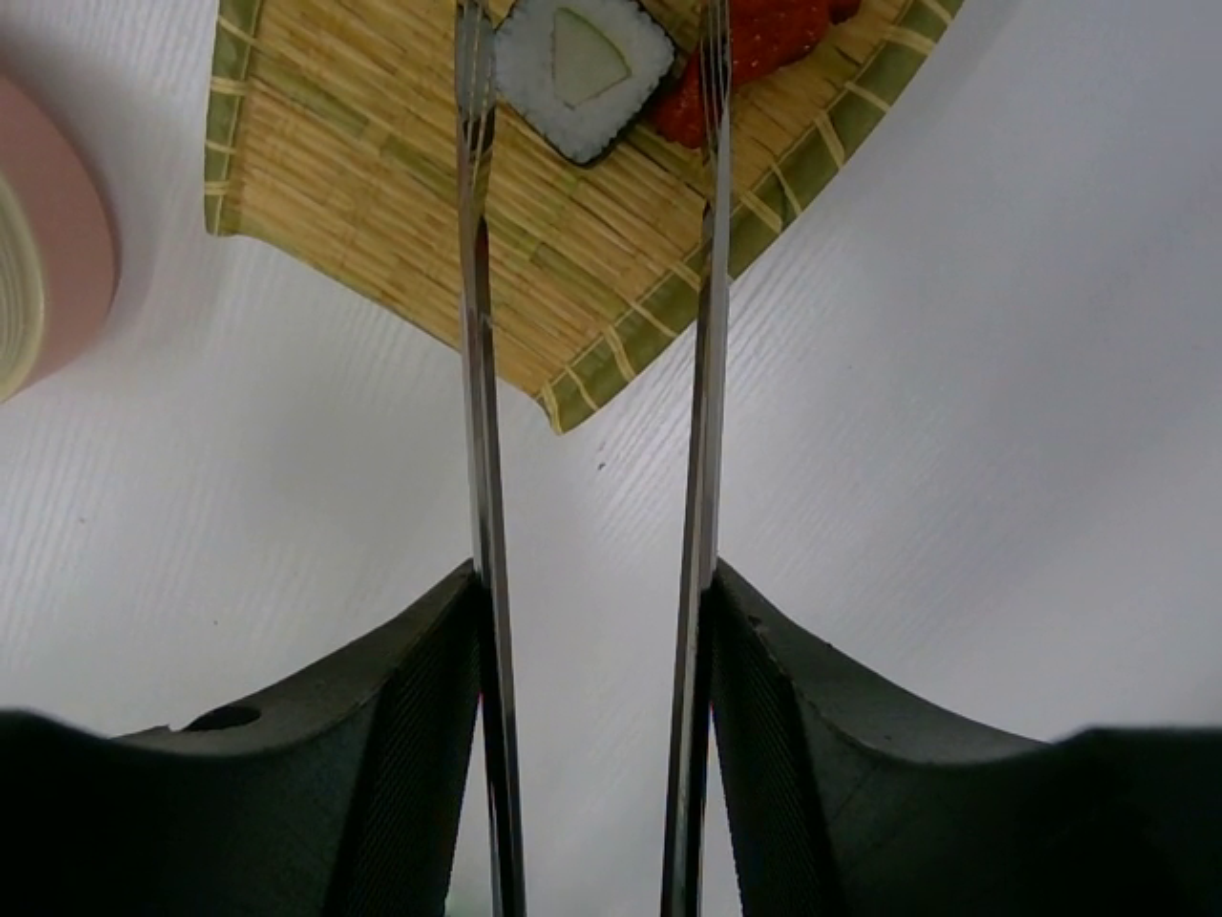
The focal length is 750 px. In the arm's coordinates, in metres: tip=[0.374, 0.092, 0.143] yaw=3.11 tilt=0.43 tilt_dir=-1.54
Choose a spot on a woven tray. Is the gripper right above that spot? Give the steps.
Woven tray: pixel (329, 163)
Going straight down, the gripper lands at: (604, 399)
Offset right in the picture ≈ -0.080 m
Offset up in the picture ≈ 0.068 m
Picture right, in the arm's axes = (cos(yaw), sin(yaw)) = (cos(3.11), sin(3.11)) = (-1.000, 0.032)
Picture up, in the arm's axes = (-sin(yaw), cos(yaw)) = (-0.032, -1.000)
Move = offset right × picture right + offset up × picture up = -0.080 × (-1.000, 0.032) + 0.068 × (-0.032, -1.000) = (0.078, -0.071) m
New position = tip + move = (0.374, 0.092) + (0.078, -0.071) = (0.452, 0.021) m
Distance to move = √(0.078² + (-0.071)²) = 0.105 m
Lined up (within 0.02 m)? 0.105 ≥ 0.02, so no
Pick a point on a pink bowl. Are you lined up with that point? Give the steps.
Pink bowl: pixel (58, 243)
Going straight down, the gripper lands at: (604, 399)
Offset right in the picture ≈ -0.162 m
Offset up in the picture ≈ 0.045 m
Picture right, in the arm's axes = (cos(yaw), sin(yaw)) = (cos(3.11), sin(3.11)) = (-1.000, 0.032)
Picture up, in the arm's axes = (-sin(yaw), cos(yaw)) = (-0.032, -1.000)
Move = offset right × picture right + offset up × picture up = -0.162 × (-1.000, 0.032) + 0.045 × (-0.032, -1.000) = (0.161, -0.050) m
New position = tip + move = (0.374, 0.092) + (0.161, -0.050) = (0.535, 0.042) m
Distance to move = √(0.161² + (-0.050)²) = 0.169 m
Lined up (within 0.02 m)? 0.169 ≥ 0.02, so no
